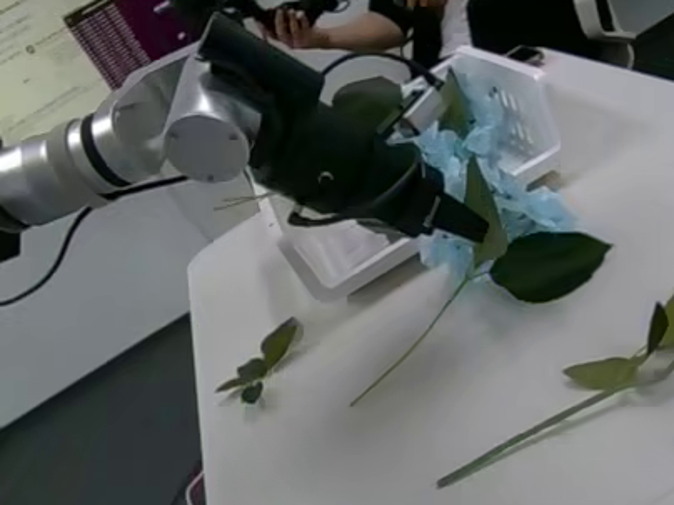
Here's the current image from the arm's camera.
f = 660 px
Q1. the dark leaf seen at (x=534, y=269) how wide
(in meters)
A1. 0.066 m

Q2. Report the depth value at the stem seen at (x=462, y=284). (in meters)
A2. 0.707 m

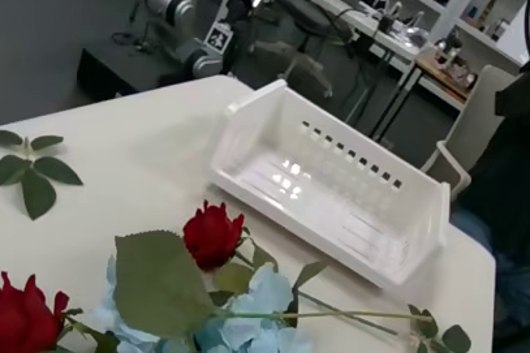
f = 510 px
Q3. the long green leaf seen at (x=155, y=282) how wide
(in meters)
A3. 0.067 m

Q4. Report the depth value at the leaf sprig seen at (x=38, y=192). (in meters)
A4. 0.579 m

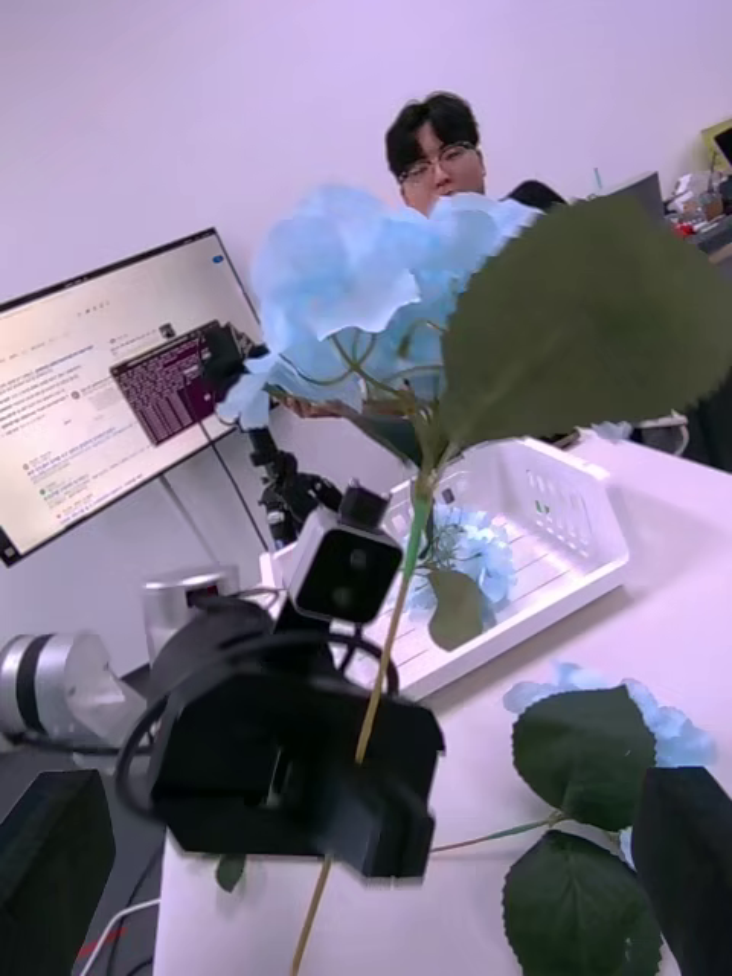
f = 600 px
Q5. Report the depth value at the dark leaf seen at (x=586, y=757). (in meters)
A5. 0.371 m

